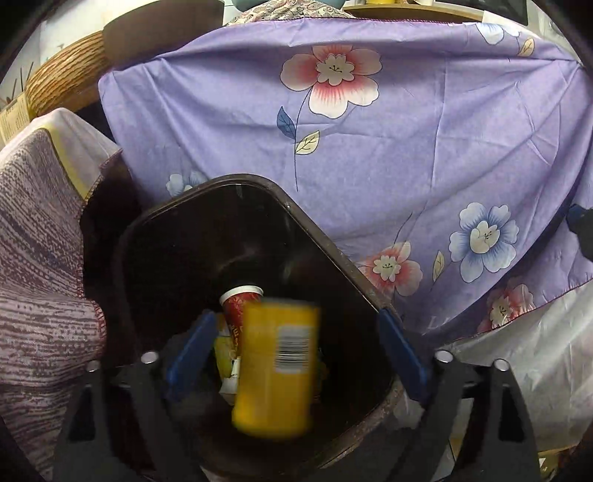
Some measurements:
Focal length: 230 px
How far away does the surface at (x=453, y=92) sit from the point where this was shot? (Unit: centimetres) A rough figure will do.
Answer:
The depth is 22 cm.
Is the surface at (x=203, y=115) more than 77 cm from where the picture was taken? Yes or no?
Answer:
no
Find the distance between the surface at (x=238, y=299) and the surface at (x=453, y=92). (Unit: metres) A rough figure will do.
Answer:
The distance is about 0.49 m.
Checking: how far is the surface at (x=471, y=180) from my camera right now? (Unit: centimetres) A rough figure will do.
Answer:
Around 25 cm.
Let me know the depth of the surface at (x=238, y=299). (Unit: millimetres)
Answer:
Somewhere near 384 mm.
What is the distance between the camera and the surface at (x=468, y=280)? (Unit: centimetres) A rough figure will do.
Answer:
It's roughly 30 cm from the lens.
